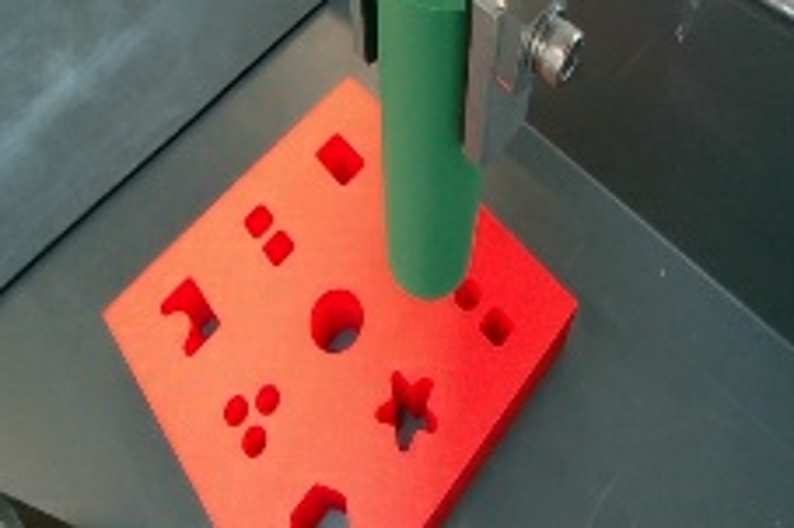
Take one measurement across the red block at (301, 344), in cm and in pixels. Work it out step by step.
Real size ~ 23.3 cm
Edges: (186, 229), (453, 496)
Size in the image = sqrt((453 - 186)**2 + (496 - 229)**2) = 378 px
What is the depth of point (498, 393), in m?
0.331
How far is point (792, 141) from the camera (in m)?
0.324
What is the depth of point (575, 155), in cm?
45.8
